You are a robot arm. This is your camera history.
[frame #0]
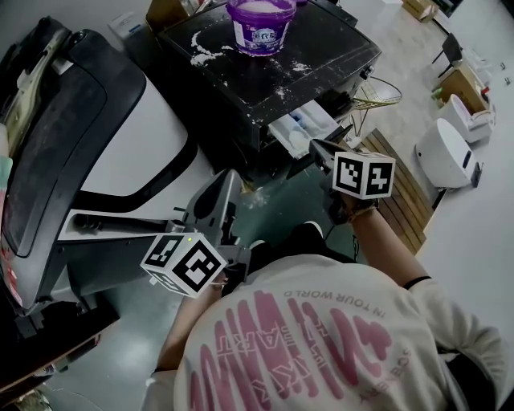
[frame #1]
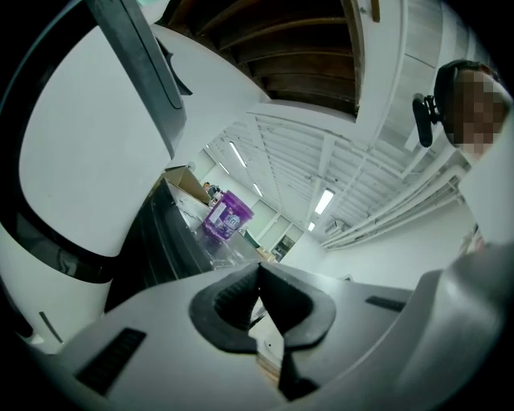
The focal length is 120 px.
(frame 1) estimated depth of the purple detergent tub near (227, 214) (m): 0.45
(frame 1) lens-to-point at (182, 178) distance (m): 1.00
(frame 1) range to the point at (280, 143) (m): 2.48
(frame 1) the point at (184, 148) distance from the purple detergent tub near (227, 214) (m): 1.38
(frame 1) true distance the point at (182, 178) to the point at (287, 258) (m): 4.73
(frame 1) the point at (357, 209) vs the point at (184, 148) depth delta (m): 0.90
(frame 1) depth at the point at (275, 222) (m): 5.16
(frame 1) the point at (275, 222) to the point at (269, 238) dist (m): 0.73
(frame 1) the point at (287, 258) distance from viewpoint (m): 4.59
